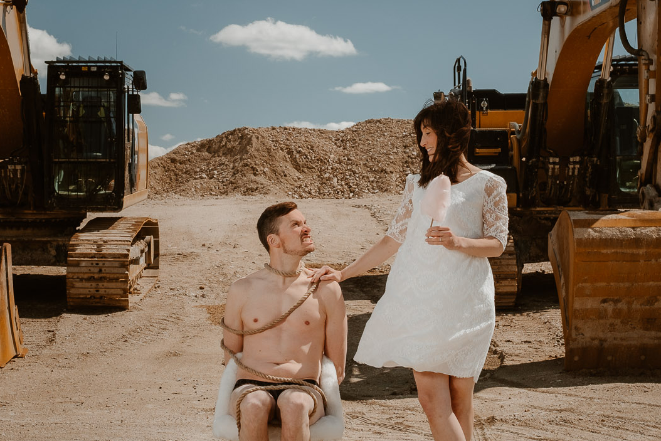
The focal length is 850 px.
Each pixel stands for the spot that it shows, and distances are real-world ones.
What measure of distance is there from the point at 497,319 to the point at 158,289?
486 cm

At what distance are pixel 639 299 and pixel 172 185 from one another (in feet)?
121

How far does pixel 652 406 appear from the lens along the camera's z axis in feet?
19.8

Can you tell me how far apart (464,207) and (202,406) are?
3.41m

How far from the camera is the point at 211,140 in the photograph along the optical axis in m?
47.9

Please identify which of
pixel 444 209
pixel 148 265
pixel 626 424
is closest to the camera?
pixel 444 209

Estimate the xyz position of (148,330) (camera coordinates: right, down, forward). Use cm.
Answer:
(-201, 121, 929)

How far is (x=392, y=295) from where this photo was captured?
3.39 m

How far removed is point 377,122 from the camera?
176 feet

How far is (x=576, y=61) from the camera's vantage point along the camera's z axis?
10.1 metres

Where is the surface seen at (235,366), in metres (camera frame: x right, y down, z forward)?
(-0.38, 0.57, 3.38)

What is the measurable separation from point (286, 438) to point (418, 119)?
1.36 m

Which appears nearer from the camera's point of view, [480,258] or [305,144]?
[480,258]

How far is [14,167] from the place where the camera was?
423 inches

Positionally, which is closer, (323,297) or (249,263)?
(323,297)

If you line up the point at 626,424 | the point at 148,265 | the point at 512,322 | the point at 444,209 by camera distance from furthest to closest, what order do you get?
the point at 148,265, the point at 512,322, the point at 626,424, the point at 444,209

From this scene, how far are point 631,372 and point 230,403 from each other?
176 inches

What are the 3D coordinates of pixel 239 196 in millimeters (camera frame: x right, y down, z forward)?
(-3902, -1021, 35883)

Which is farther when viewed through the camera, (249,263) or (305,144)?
(305,144)

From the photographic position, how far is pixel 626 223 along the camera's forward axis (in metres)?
6.77

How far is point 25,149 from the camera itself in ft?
35.3

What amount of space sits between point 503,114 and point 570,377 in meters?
6.96

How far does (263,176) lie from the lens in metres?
41.4
